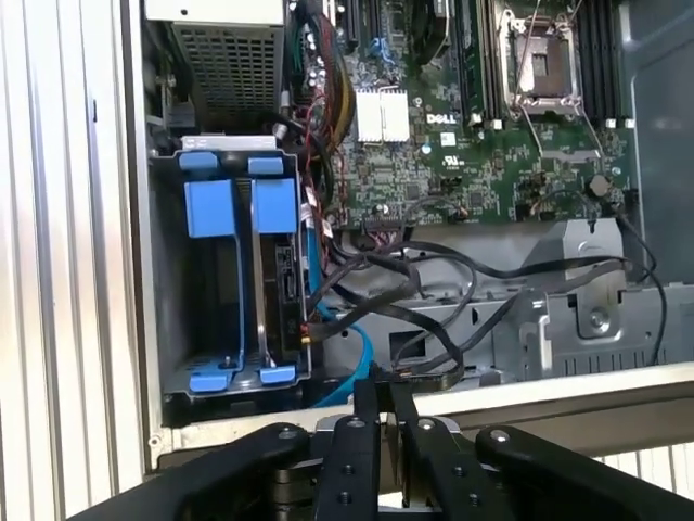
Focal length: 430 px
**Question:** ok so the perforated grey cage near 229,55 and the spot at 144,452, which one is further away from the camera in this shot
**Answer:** The perforated grey cage near 229,55.

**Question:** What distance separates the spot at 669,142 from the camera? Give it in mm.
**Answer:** 376 mm.

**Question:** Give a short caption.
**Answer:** Robot gripper over an open computer

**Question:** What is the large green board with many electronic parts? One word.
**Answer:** Motherboard

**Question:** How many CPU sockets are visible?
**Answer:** There is one CPU socket visible.

